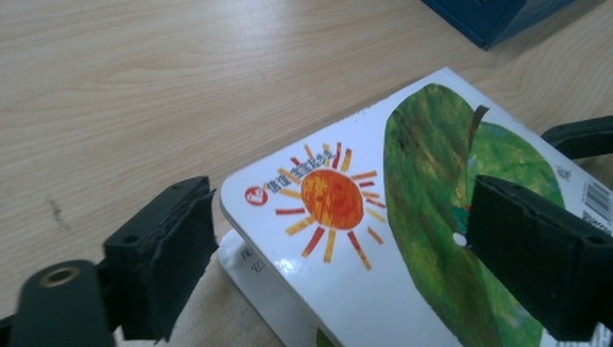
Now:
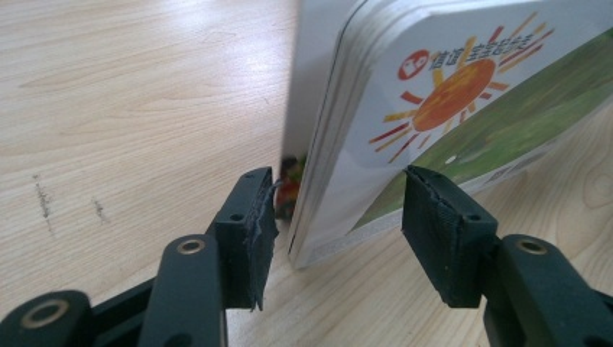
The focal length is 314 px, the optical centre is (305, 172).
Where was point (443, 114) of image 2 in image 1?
moved
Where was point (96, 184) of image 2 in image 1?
[52, 178]
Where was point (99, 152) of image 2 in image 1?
[56, 136]
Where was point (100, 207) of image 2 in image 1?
[57, 209]
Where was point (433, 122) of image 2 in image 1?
moved
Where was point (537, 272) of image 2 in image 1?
on the gripper
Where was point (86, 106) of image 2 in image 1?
[38, 73]
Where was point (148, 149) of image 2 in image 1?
[118, 134]
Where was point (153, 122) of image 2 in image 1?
[125, 98]
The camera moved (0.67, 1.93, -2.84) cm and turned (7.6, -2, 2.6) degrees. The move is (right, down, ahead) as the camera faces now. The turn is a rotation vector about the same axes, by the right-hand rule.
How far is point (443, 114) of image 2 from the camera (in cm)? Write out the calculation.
In image 1: it moved, so can't triangulate
Estimated depth ≈ 9.4 cm
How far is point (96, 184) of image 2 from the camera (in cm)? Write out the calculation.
In image 1: (52, 178)
Lens distortion: small
Without the rotation = (52, 178) rotated by (-7.6, 2, -2.6) degrees = (68, 230)
Parallax in y = 230 - 184 = 46 px
Pixels from centre = 230 - 172 = 58 px
Depth = (focal length * move down - pixels from centre * move ahead) / parallax = (314 * 1.93 - 58 * (-2.84)) / 46 = (606.02 - (-164.72)) / 46 = 770.74 / 46 = 16.8 cm
